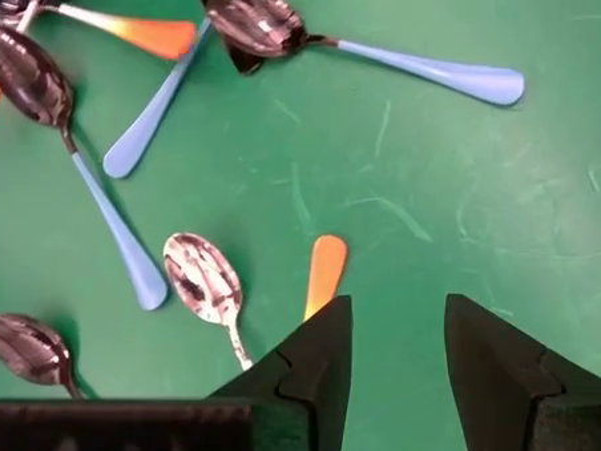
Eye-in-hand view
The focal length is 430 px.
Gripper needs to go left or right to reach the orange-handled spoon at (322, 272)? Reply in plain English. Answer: Looks like left.
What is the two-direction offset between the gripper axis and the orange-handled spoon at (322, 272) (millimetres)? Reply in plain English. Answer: Go 27 mm left and 37 mm down.
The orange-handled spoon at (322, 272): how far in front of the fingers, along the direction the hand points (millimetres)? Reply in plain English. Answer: Close to 109 mm.
